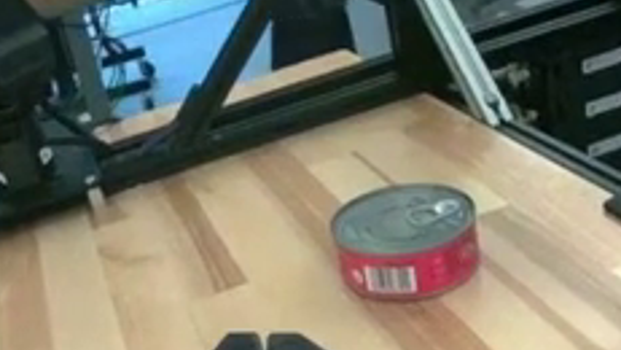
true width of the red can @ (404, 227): 78mm
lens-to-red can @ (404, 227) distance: 506mm
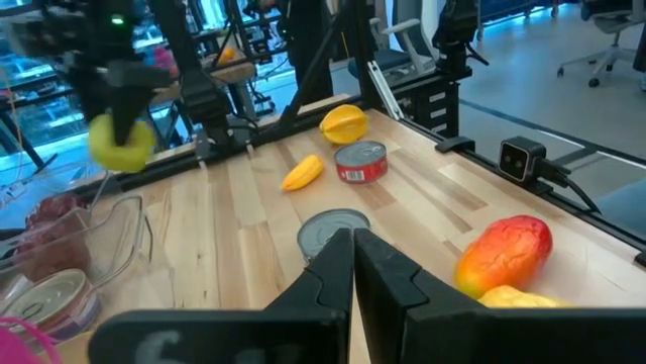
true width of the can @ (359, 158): 80mm
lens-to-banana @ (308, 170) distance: 537mm
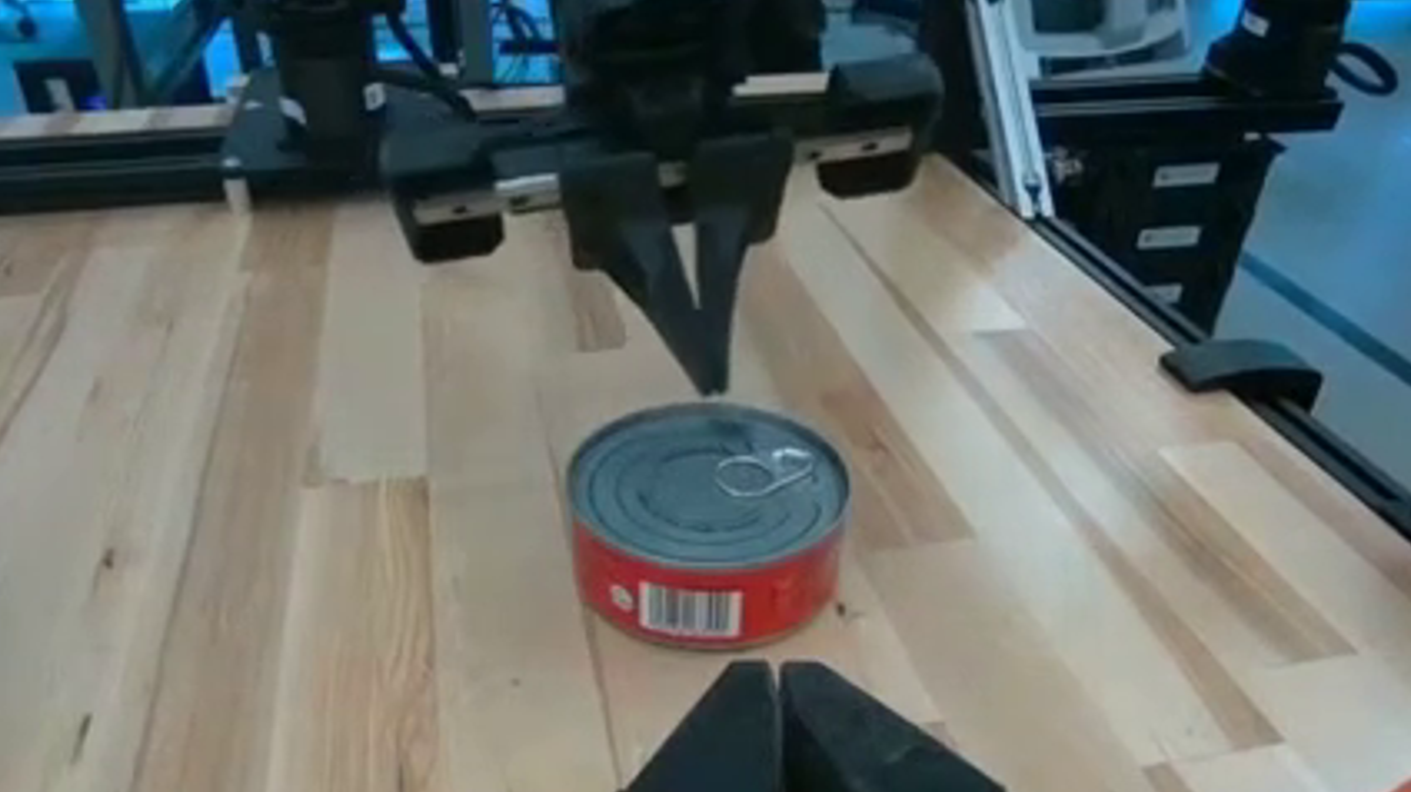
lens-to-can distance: 327mm
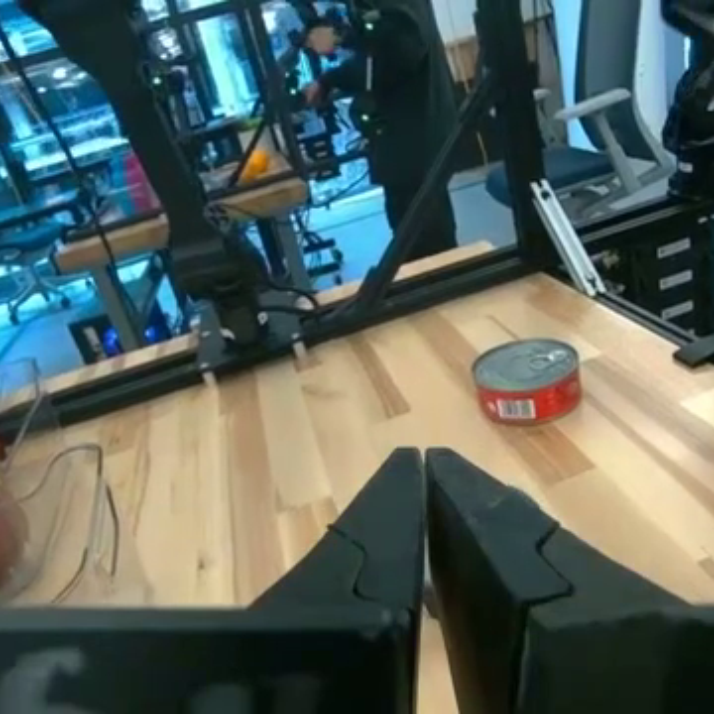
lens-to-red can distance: 503mm
